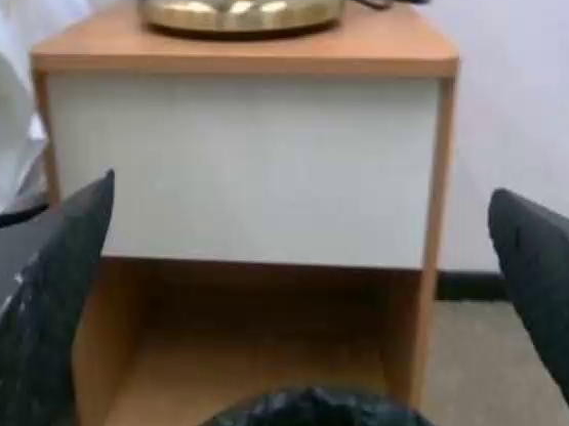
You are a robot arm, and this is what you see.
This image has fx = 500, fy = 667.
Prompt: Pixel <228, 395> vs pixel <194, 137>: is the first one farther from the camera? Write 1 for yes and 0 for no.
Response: 1

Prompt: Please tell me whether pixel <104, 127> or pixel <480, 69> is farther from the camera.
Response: Pixel <480, 69>

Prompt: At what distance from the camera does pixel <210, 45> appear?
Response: 446 millimeters

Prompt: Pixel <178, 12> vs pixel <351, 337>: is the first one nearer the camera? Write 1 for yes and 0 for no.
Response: 1

